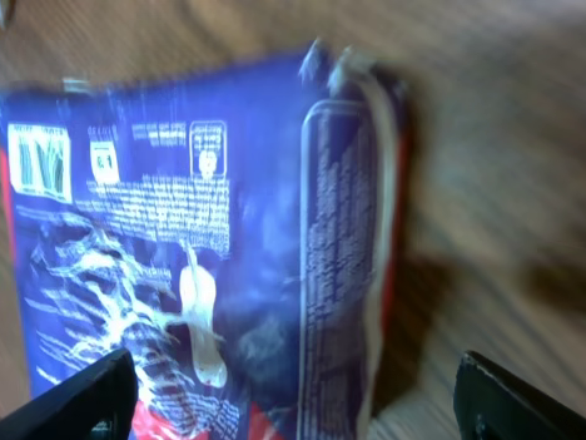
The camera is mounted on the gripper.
Q1. To bring the barcode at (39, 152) to the blue packet, is the motion to the right or to the left in the image?
A1. Right

Q2. If we drive the gripper forward 7 centimetres, do the fingertips stop short of the point where they'd be even with the barcode?
A2. No

Q3. The gripper should steer clear of the blue packet. Does that mean moving down or up in the image?
A3. Down

